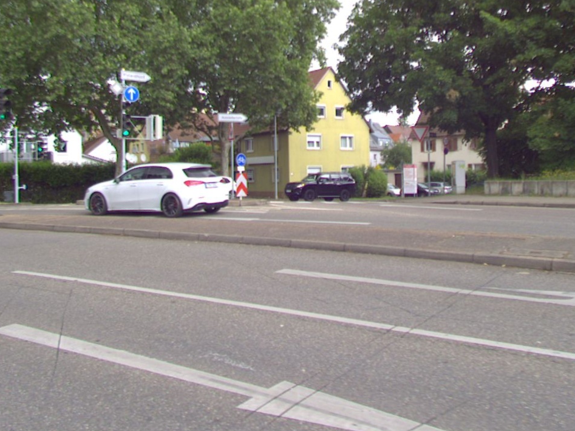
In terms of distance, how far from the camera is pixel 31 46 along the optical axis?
3188cm

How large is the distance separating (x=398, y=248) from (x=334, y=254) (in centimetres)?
97

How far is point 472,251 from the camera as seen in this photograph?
858cm

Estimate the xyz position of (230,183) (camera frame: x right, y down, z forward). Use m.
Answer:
(-1.42, -0.81, 15.39)

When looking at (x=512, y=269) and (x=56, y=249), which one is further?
(x=56, y=249)

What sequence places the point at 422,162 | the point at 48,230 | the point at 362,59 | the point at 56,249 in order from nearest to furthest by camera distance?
the point at 56,249
the point at 48,230
the point at 362,59
the point at 422,162

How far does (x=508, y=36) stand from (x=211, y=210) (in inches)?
489

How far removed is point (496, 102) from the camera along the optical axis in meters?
25.5

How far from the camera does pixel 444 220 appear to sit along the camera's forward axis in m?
14.4

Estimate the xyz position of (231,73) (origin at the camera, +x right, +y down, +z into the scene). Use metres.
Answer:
(-3.39, -8.35, 36.06)

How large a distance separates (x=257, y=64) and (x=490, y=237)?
88.7 ft

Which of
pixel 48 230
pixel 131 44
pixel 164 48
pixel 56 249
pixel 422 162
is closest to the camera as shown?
pixel 56 249

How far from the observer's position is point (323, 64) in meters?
45.7

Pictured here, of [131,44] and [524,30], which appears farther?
[131,44]

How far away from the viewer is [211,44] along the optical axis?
3525 cm

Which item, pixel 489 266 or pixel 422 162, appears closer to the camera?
pixel 489 266

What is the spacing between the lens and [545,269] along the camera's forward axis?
24.6 feet

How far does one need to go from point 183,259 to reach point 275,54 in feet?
94.9

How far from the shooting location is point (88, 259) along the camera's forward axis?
991cm

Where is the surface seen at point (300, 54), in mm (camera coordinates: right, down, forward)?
(976, -11395, 43331)

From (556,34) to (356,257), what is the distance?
15.9m

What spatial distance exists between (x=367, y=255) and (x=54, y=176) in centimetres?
4260

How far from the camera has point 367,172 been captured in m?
56.0
